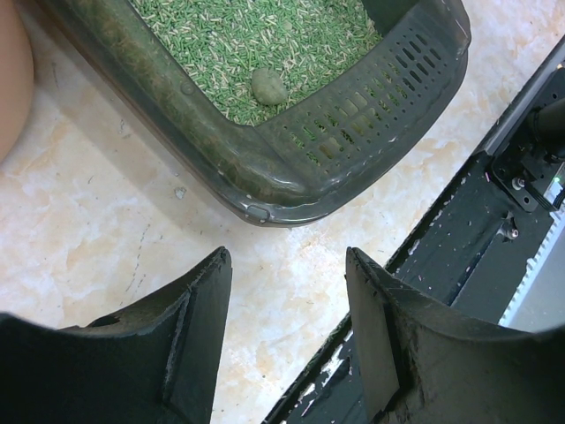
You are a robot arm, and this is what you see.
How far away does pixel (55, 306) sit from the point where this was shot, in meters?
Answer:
0.223 m
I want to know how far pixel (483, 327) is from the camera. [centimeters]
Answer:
6.9 cm
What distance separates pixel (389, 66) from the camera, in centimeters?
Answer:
24.9 cm
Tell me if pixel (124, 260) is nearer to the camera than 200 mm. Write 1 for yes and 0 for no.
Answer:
0
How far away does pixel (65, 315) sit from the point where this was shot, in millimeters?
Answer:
224 mm
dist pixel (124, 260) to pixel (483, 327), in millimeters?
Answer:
230 mm
